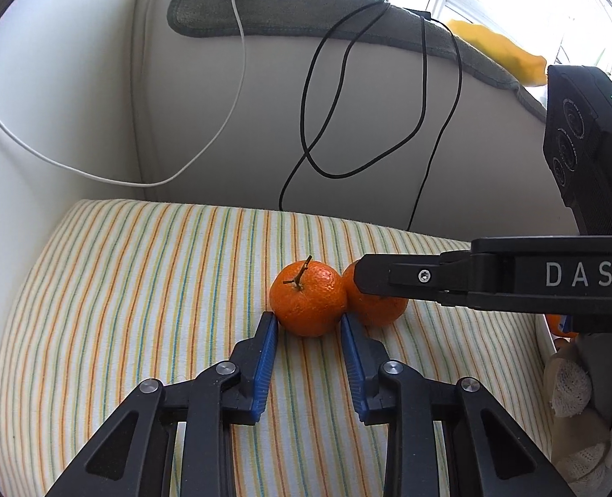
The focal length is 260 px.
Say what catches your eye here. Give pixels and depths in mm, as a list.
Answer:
- stemmed mandarin [308,303]: 112 mm
- striped cushion [125,309]: 109 mm

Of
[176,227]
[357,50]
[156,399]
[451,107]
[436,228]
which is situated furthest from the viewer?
[436,228]

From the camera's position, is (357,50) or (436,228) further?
(436,228)

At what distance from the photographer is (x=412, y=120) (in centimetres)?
26.6

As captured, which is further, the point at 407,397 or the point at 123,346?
the point at 123,346

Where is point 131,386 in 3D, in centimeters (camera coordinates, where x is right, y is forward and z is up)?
(-8.0, 8.6, -6.2)

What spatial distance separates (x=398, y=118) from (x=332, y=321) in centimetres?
25.7

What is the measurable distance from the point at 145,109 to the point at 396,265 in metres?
0.307

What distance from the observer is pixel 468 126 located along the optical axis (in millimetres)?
271

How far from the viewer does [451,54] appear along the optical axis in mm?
196

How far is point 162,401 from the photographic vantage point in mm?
61

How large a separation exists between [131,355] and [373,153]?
313 millimetres

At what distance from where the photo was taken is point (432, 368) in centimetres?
12.5

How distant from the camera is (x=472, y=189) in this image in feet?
1.164

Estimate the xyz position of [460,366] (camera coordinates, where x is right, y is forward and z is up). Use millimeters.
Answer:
(96, 128, -74)

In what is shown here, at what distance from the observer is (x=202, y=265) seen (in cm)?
14.0

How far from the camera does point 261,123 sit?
10.29 inches
